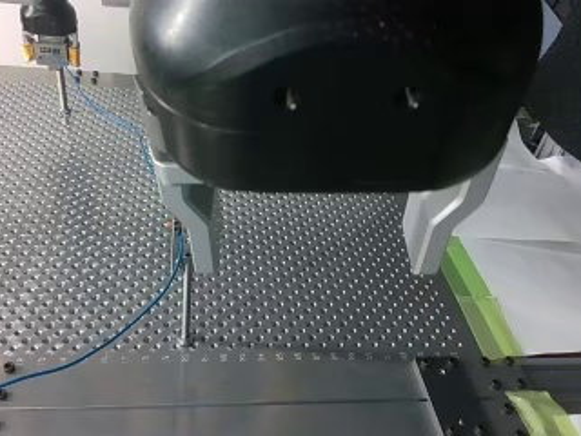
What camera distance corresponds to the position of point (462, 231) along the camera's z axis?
2.663 feet

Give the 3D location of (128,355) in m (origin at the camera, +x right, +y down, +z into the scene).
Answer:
(-0.167, 0.141, 0.558)

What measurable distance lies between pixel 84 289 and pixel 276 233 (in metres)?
0.26

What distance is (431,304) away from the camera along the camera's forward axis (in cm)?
68.0

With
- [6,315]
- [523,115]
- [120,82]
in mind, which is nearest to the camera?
[6,315]

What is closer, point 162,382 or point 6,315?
point 162,382

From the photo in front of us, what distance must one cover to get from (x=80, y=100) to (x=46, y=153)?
17.3 cm

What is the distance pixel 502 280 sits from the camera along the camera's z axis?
2.411 feet

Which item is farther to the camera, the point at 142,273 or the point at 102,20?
the point at 102,20

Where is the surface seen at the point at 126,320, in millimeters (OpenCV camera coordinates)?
(-178, 111, 591)

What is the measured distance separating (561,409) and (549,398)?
0.02m

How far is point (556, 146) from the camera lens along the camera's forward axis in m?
1.07

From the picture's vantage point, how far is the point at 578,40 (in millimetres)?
1013

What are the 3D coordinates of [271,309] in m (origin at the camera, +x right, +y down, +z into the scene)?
(-0.022, 0.106, 0.635)

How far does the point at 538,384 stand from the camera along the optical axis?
0.61 meters

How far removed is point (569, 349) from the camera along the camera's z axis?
65.5 centimetres

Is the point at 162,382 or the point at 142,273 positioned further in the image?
the point at 142,273

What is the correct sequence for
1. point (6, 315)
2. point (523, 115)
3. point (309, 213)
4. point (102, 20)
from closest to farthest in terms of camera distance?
point (6, 315) → point (309, 213) → point (523, 115) → point (102, 20)

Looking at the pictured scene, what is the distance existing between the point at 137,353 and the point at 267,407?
146mm

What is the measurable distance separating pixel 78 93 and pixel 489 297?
746 millimetres

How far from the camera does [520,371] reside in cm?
61.6

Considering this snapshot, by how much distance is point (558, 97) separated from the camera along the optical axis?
1065mm

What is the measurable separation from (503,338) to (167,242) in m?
0.42
